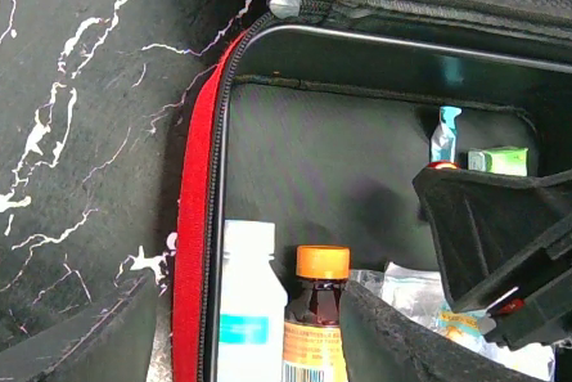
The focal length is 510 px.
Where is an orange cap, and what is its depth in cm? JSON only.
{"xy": [319, 261], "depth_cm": 26.6}
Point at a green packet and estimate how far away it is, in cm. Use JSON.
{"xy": [508, 160], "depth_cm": 30.7}
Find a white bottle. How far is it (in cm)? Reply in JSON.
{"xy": [253, 295], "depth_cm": 25.2}
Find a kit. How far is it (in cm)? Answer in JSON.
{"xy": [525, 23], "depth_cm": 23.0}
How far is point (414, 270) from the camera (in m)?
0.307
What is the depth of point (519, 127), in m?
0.337
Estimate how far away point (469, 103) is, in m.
0.322
